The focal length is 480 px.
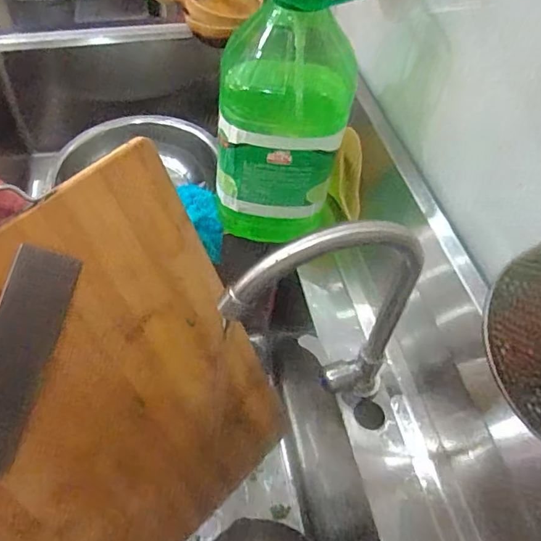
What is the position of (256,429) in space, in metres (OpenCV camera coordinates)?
(-0.023, 0.199, 0.637)

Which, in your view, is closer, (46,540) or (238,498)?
(46,540)

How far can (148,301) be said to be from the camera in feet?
1.553

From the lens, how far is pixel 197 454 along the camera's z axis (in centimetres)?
58.6

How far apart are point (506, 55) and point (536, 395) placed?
0.320 m

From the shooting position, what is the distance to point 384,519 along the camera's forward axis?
0.507m

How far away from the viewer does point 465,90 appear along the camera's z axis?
507 mm

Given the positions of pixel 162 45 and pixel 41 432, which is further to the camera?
pixel 162 45

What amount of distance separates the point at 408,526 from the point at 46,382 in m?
0.364

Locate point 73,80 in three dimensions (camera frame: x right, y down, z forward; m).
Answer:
(-0.478, -0.461, 1.074)

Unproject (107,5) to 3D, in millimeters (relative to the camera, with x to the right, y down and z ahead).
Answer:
(-637, -1035, 1725)

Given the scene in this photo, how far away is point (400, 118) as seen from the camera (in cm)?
58.4

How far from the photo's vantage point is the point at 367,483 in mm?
527

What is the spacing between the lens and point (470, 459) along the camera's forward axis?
20.36 inches

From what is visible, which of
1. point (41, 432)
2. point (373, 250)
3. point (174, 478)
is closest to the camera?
point (41, 432)

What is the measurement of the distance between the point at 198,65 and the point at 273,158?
2.050 ft

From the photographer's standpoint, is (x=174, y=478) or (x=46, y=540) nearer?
(x=46, y=540)

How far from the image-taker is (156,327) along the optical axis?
492 mm

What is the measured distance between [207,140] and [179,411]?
69.4 cm

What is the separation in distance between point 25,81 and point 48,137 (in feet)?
0.514

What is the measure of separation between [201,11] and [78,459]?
0.820 metres

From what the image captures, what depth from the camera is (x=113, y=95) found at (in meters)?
1.103

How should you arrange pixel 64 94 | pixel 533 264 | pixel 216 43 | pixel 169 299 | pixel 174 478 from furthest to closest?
1. pixel 64 94
2. pixel 216 43
3. pixel 174 478
4. pixel 169 299
5. pixel 533 264
